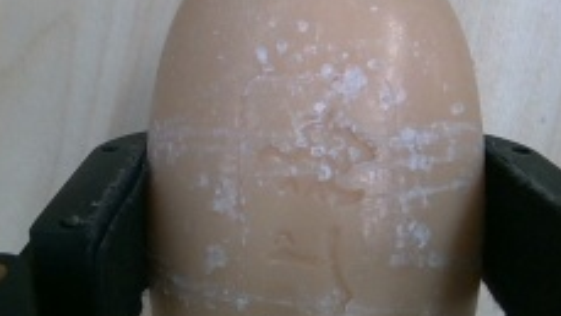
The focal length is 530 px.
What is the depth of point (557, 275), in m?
0.070
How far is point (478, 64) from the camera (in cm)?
13.8
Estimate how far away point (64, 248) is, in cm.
6.6
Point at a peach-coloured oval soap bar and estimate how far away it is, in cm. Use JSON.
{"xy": [317, 126], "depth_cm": 7.3}
